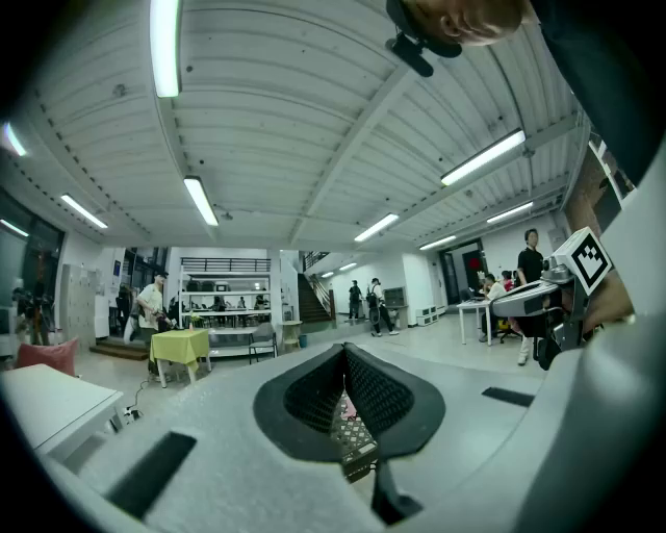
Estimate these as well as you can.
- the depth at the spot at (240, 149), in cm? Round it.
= 136
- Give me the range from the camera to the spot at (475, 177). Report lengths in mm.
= 1904
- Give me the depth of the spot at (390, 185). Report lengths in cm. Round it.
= 236
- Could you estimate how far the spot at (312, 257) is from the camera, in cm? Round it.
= 629
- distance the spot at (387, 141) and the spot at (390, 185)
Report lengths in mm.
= 908
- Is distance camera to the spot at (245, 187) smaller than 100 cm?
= no
